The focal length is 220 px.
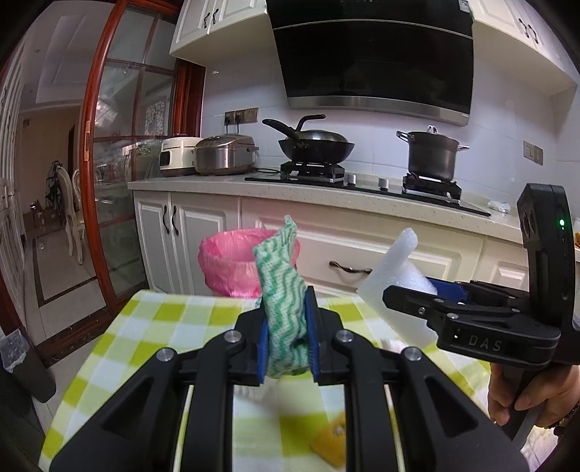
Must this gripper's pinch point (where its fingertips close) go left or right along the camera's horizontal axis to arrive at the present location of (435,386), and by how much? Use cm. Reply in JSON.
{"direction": "right", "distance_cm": 4.7}

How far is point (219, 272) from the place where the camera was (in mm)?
456

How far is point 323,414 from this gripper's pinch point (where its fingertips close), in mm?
195

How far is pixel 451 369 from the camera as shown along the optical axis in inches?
9.46

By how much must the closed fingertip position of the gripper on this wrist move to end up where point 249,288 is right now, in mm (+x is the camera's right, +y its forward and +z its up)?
(-84, 330, -70)

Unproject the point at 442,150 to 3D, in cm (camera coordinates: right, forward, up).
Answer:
(51.0, 57.4, 29.5)

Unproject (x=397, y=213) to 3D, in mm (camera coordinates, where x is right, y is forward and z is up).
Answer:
(261, 493, 62)

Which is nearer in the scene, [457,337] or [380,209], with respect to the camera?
[457,337]

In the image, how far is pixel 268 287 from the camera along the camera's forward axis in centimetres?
9.6

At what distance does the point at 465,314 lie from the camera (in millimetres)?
94

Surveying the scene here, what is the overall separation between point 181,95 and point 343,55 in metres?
1.14

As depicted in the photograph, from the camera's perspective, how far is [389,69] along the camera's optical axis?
679mm

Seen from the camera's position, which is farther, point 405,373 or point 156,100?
point 156,100

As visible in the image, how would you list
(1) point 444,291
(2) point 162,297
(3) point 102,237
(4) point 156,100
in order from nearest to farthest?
(1) point 444,291 → (2) point 162,297 → (3) point 102,237 → (4) point 156,100

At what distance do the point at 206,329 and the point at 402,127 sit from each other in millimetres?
1140

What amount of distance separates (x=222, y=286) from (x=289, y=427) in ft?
1.09

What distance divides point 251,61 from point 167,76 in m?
0.61

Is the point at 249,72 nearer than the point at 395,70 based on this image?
No

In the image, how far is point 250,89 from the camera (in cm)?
114.8

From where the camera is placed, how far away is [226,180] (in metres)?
0.73

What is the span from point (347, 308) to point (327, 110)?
1013 mm

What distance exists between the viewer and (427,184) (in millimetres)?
630

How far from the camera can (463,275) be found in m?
0.47

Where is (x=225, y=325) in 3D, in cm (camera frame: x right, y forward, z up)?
(-11.1, 35.7, -15.0)

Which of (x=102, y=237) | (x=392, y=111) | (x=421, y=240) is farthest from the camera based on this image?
(x=102, y=237)

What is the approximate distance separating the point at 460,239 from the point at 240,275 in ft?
1.80

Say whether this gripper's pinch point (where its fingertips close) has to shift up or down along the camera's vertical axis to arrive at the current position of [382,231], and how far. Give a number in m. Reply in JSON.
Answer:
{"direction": "up", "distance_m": 0.054}
